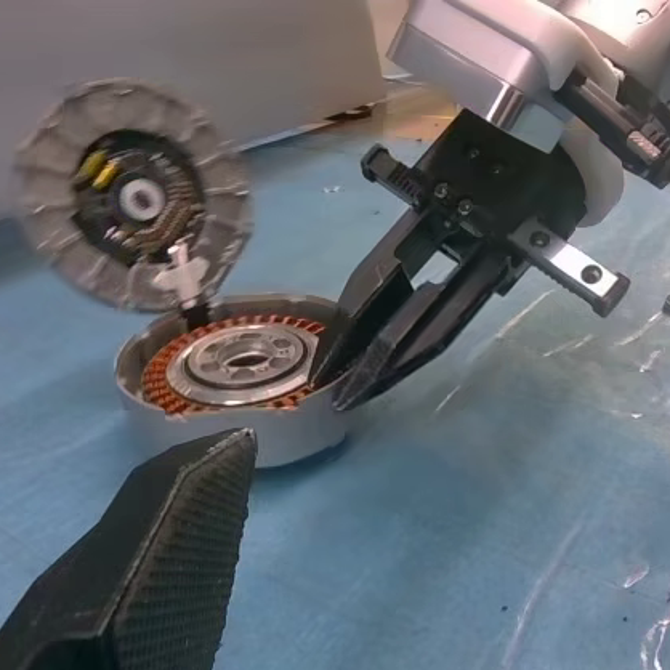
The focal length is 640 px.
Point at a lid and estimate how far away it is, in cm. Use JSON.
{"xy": [130, 177], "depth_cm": 20.6}
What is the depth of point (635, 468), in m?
0.230
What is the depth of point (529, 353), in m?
0.300
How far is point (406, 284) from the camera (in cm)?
22.5
